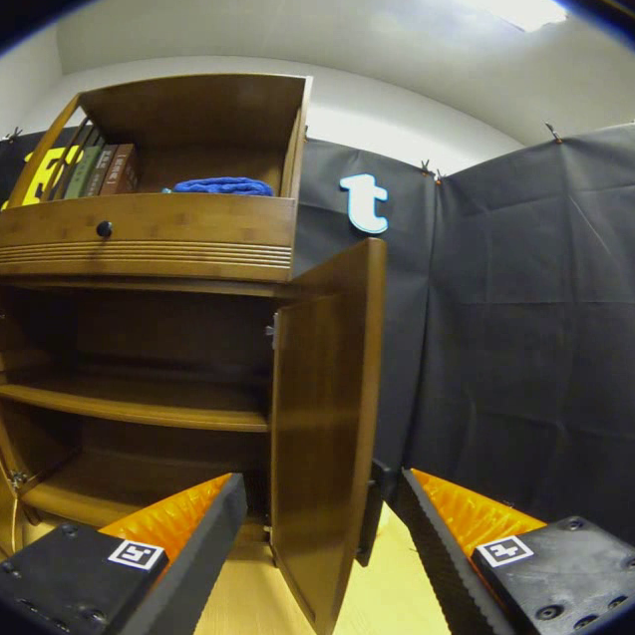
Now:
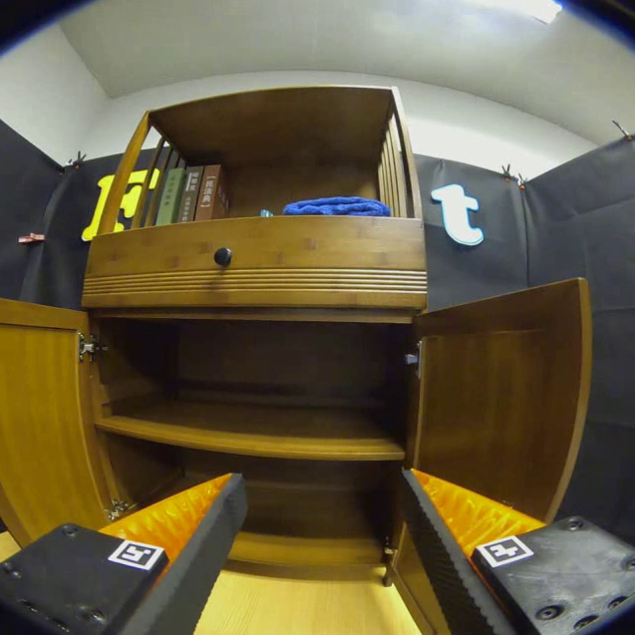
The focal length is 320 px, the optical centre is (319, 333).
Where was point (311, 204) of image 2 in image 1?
[200, 183]
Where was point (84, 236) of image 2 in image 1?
[2, 209]
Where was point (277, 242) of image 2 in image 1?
[155, 216]
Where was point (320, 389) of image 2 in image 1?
[205, 365]
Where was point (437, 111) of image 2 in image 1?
[374, 107]
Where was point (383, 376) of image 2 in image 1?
[267, 355]
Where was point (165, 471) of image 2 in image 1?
[56, 440]
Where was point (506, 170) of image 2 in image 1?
[425, 165]
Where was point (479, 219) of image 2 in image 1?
[386, 209]
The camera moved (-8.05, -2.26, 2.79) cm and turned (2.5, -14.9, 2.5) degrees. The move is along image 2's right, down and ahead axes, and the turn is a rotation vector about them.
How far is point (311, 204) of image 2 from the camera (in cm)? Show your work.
Same point in image 1: (200, 183)
Lens distortion: too large to triangulate
Depth ≈ 54.0 cm
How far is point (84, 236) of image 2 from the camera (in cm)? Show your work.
Same point in image 1: (2, 209)
Lens distortion: too large to triangulate
Depth ≈ 77.6 cm
